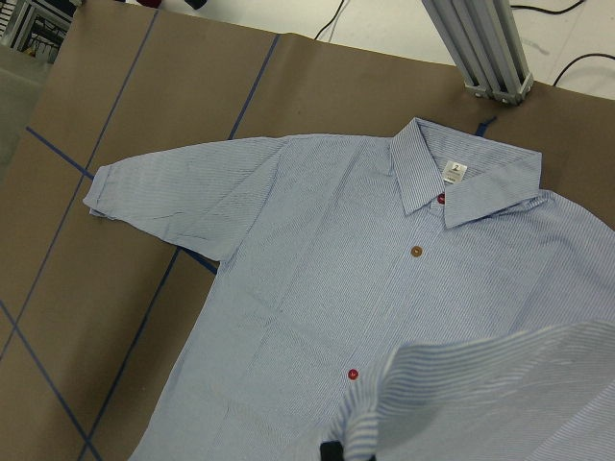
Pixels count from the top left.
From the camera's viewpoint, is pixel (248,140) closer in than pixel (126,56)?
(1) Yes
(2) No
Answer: (1) Yes
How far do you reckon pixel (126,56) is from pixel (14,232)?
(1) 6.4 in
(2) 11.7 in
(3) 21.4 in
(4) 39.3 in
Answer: (3) 21.4 in
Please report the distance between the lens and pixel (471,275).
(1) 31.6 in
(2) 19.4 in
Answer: (2) 19.4 in
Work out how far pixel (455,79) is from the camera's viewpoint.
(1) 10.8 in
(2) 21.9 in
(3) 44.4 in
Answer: (2) 21.9 in
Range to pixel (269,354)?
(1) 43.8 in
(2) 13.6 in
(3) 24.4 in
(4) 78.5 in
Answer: (3) 24.4 in
